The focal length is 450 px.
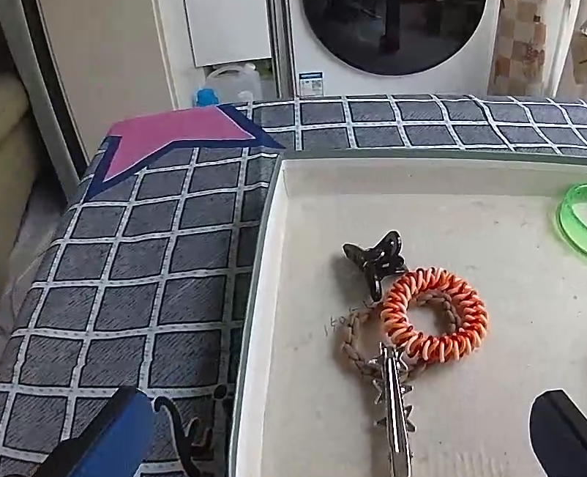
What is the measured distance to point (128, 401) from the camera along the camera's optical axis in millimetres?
99

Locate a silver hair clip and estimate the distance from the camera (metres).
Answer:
(392, 416), 0.174 metres

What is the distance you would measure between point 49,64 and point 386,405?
100.4 centimetres

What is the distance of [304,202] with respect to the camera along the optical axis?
29.5 cm

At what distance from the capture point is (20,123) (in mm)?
903

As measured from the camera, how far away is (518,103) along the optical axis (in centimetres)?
38.5

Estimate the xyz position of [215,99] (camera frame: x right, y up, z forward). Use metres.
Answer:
(-0.211, 0.368, 1.149)

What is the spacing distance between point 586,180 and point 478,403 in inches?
7.55

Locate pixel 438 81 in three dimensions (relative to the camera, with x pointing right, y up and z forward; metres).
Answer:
(0.414, 0.463, 1.215)

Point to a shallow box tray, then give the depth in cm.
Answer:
[261, 259], 22.6 cm

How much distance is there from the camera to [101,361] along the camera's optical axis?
226 millimetres

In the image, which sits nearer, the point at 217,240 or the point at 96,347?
the point at 96,347

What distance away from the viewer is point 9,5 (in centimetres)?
73.9

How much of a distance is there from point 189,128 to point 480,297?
288mm

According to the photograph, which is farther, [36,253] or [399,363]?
[36,253]

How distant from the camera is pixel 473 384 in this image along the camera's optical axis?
0.190 meters

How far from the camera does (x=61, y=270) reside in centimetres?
27.8

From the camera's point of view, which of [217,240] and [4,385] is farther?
[217,240]

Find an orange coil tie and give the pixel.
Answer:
[433,315]

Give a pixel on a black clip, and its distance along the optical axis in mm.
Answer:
(187, 438), 188 mm

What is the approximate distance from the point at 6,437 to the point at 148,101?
0.868 meters
